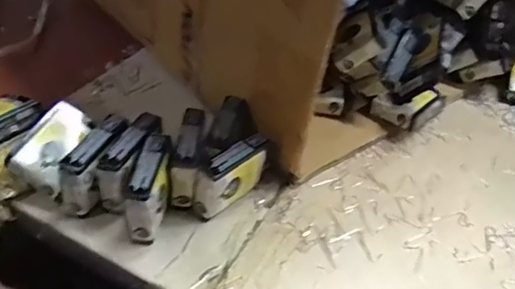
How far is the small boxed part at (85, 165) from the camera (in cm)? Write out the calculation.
Endpoints: (111, 115), (71, 215)
True size ≈ 9.0 cm
Size in the image = √((111 - 71)² + (215 - 115)²) = 108 px
Focal length ≈ 530 px
Depth = focal length · true size / size in the image = 530 · 9.0 / 108 = 44.2 cm
